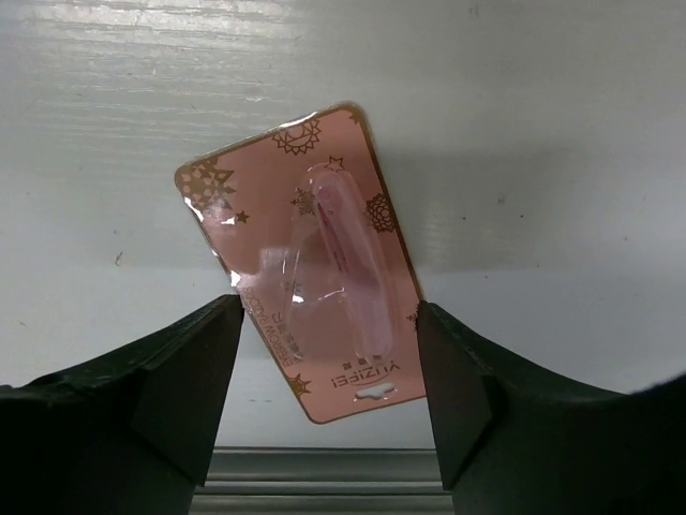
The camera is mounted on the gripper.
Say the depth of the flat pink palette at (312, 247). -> Looks like 6.4 in.
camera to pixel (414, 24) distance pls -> Pixel (414, 24) sits about 5.0 in away.
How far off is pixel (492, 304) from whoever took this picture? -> Estimated at 6.9 in.
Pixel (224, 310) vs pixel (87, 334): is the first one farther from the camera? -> No
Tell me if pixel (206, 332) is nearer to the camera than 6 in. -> Yes
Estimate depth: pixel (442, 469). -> Around 4.3 in.
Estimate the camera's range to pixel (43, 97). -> 5.3 in from the camera.
